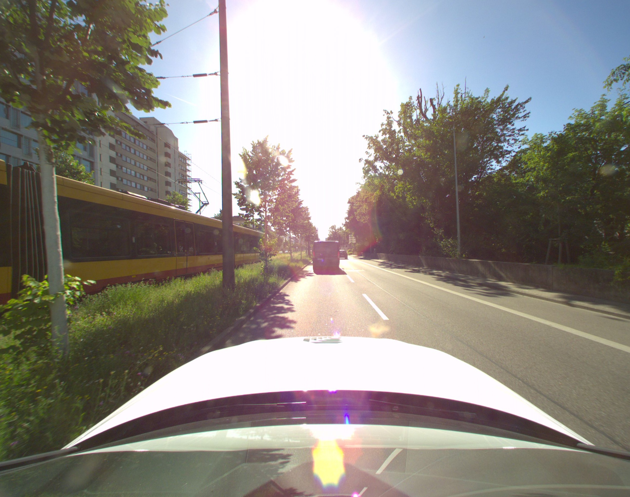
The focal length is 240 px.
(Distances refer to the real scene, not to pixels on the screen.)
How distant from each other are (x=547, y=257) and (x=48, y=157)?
49.5 feet

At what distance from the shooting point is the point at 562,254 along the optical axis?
10783mm

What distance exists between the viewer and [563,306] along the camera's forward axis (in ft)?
19.3

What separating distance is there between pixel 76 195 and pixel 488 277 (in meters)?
14.7

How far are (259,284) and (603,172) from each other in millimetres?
50956

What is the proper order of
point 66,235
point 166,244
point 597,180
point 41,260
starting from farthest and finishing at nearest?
1. point 597,180
2. point 166,244
3. point 41,260
4. point 66,235

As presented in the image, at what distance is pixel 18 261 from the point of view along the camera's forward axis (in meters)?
4.84

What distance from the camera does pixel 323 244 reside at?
17.0 metres

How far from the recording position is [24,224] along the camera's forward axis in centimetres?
498

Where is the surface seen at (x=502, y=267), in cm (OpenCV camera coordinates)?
(752, 82, 971)

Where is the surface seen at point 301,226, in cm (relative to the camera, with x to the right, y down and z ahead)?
(-174, -195, 2239)

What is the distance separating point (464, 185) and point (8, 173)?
17894mm

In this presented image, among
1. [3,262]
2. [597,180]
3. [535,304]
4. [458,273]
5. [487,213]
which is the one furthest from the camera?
[597,180]

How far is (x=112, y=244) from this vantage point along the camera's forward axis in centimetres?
693

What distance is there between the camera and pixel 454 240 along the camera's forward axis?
1532cm

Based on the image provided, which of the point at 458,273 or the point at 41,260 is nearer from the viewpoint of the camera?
the point at 41,260

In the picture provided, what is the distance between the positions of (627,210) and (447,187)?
865cm

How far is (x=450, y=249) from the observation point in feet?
50.4

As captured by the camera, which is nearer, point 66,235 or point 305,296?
point 66,235

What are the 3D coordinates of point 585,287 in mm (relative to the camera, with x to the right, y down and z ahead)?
(7453, 1109, 6600)

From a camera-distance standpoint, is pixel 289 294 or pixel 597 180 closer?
pixel 289 294

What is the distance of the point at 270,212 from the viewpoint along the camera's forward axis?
12.9m

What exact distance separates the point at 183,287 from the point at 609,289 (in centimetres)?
1249
